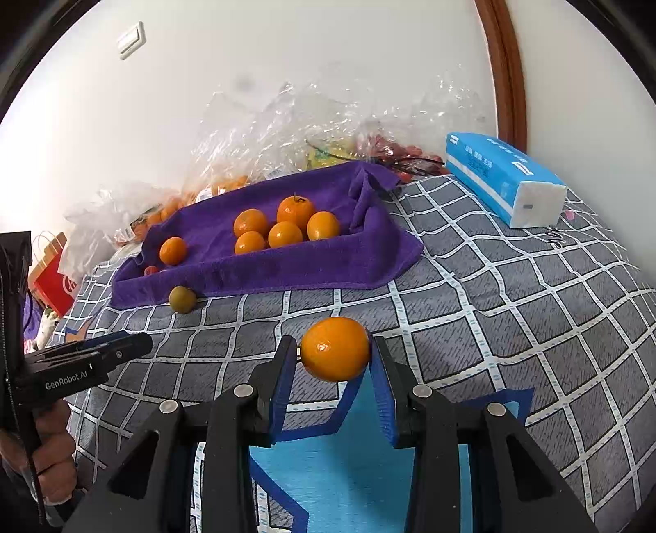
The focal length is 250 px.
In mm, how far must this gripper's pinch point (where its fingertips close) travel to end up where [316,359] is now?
24

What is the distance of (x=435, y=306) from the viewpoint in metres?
0.152

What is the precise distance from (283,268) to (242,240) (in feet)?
0.229

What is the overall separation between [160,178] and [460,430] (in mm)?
700

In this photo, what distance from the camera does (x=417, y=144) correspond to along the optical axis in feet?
1.191

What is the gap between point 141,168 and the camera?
461 mm

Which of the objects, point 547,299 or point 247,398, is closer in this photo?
point 247,398

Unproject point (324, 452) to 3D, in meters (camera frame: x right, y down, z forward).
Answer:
(-0.004, 0.087, 0.105)

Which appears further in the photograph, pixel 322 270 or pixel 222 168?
pixel 222 168

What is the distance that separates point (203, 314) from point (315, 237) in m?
0.128

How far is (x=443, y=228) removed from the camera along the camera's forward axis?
23.1 cm

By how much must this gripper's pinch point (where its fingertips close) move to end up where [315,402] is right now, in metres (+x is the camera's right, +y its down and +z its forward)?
(-0.011, 0.035, 0.004)

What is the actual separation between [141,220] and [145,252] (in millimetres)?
197

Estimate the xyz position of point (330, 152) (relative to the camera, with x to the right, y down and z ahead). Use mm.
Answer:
(-4, -201, 367)

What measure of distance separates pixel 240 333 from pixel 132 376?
0.123 metres

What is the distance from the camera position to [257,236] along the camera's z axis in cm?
24.2

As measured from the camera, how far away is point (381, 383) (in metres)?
0.089

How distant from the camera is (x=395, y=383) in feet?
0.269

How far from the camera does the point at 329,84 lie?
0.382 meters

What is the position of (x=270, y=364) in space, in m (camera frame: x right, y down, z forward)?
(-0.024, 0.033, 0.093)

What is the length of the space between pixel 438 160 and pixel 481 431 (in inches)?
15.20

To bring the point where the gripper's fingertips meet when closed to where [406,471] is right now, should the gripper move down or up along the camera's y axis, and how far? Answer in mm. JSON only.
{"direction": "down", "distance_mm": 53}

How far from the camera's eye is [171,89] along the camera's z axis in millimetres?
351

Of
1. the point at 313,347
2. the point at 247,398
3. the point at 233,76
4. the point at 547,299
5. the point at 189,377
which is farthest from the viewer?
the point at 233,76

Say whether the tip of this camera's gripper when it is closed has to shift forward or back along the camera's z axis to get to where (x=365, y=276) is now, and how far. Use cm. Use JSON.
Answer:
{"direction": "forward", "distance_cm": 6.2}

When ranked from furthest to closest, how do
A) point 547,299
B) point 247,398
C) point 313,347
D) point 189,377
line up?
point 189,377 → point 547,299 → point 313,347 → point 247,398
